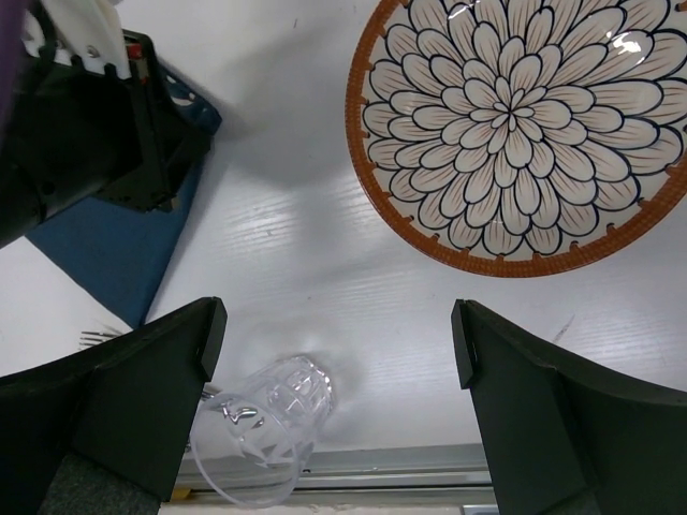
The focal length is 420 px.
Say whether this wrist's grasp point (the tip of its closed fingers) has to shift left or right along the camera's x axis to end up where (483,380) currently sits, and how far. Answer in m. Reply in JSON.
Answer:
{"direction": "right", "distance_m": 0.044}

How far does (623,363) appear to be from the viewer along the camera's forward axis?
27.9 cm

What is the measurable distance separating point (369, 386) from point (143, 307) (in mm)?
228

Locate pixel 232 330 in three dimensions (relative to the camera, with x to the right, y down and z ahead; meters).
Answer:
(-0.107, 0.068, 0.374)

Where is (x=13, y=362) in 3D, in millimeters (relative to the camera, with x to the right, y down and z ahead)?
(-389, 123, 477)

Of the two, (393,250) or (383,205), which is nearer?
(383,205)

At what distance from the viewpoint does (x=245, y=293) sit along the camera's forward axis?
36.3 cm

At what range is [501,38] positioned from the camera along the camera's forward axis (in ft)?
0.860

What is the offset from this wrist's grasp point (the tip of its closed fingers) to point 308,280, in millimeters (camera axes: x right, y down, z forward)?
(-30, 2, 192)

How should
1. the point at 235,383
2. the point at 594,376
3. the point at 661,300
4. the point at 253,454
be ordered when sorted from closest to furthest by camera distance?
the point at 594,376, the point at 661,300, the point at 253,454, the point at 235,383

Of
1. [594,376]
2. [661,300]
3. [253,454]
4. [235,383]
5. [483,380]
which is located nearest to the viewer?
[594,376]

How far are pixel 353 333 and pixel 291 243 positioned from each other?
0.088 meters

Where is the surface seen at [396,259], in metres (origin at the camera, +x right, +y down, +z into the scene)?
(0.032, 0.004, 0.315)

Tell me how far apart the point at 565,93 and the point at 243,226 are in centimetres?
25.3

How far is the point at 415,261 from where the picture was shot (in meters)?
0.311

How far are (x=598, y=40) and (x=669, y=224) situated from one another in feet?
0.393

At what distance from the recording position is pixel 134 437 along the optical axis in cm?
9.5

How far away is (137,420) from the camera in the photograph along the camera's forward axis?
0.097 m

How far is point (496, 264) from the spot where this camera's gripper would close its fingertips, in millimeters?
147

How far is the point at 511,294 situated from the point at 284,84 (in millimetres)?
228

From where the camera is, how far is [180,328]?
4.73 inches

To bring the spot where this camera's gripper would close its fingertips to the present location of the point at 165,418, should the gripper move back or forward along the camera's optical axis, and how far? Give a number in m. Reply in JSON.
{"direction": "back", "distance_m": 0.039}

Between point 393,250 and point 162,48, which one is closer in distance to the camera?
point 393,250

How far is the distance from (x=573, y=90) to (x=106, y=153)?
0.883 feet

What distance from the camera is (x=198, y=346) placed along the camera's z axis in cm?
13.3

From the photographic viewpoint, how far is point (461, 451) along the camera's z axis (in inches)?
12.86

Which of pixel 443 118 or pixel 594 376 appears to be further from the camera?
pixel 443 118
